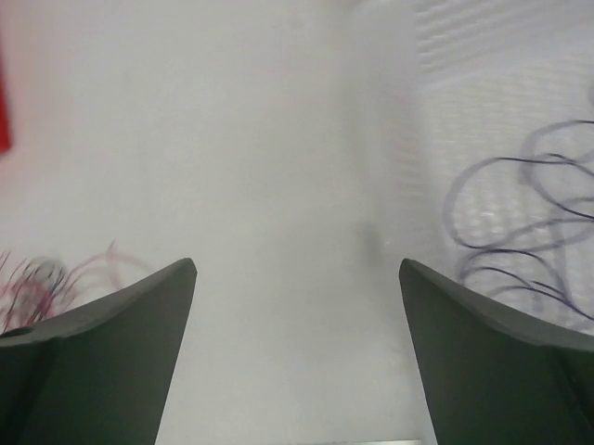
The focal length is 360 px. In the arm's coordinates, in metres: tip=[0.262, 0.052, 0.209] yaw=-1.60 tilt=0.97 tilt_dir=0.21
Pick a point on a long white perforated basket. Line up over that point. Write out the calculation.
Long white perforated basket: pixel (462, 76)
Spot straight below the gripper: (374, 252)
Error right in the image ≈ 0.080 m
Error up in the image ≈ 0.156 m
Image right, in the arm's axes = (cos(yaw), sin(yaw)) = (cos(-1.60), sin(-1.60)) = (-0.029, -1.000)
Image up, in the arm's axes = (-sin(yaw), cos(yaw)) = (1.000, -0.029)
Move = error right × image right + error up × image up = 0.080 × (-0.029, -1.000) + 0.156 × (1.000, -0.029) = (0.154, -0.085) m
New position = tip + move = (0.262, 0.052) + (0.154, -0.085) = (0.416, -0.033) m
Distance to move = √(0.154² + (-0.085)²) = 0.176 m
Lined up before moving (within 0.02 m)? 0.176 ≥ 0.02, so no
